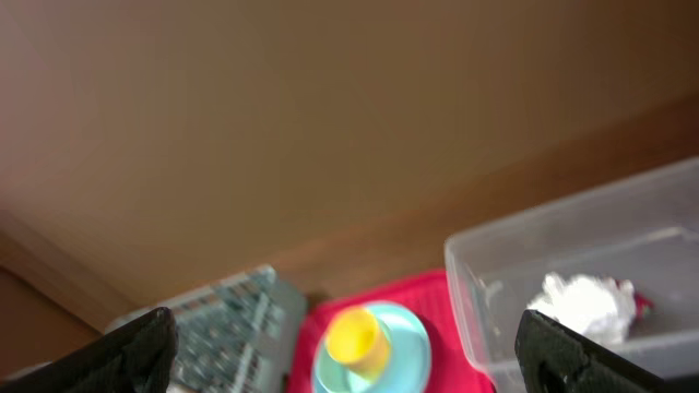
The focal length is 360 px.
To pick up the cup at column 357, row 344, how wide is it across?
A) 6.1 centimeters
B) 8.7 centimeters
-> B)
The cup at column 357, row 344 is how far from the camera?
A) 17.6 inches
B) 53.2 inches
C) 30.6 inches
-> A)
